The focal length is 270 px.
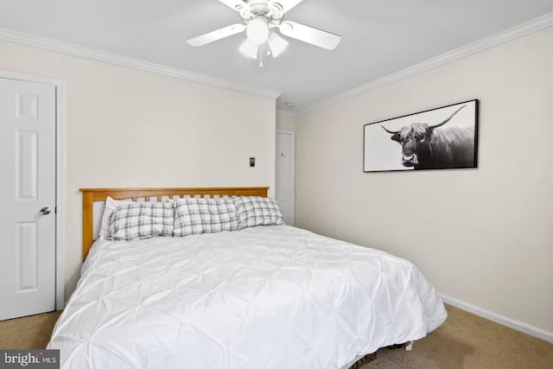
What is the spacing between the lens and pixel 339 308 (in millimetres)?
1403

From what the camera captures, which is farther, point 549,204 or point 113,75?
point 113,75

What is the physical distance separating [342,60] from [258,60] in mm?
841

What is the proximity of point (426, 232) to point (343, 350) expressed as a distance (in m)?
1.90

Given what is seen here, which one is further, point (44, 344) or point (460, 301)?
point (460, 301)

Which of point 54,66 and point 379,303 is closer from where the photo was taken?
point 379,303

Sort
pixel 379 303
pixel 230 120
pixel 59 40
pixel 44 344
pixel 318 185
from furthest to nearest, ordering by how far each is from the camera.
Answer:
pixel 318 185
pixel 230 120
pixel 59 40
pixel 44 344
pixel 379 303

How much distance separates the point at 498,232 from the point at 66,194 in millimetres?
3819

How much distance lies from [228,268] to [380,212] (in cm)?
227

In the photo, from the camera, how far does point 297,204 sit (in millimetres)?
4578

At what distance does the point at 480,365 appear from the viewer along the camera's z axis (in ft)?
5.71

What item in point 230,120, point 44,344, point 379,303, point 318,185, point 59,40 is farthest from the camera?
point 318,185

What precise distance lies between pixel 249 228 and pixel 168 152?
3.99ft

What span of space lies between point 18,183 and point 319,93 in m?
3.34

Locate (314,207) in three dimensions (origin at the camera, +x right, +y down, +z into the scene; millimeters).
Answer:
(590, 366, 4234)

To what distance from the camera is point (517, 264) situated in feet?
7.13

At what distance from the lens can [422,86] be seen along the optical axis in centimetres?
281

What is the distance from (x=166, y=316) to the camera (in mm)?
1070

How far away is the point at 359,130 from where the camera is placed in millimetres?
3525

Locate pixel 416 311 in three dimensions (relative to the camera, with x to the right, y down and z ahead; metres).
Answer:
(0.86, 0.78, 1.65)

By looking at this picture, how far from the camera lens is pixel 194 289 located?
132 cm

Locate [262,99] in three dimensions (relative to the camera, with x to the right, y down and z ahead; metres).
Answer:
(-0.19, -1.13, 3.61)

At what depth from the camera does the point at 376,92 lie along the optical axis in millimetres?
3291
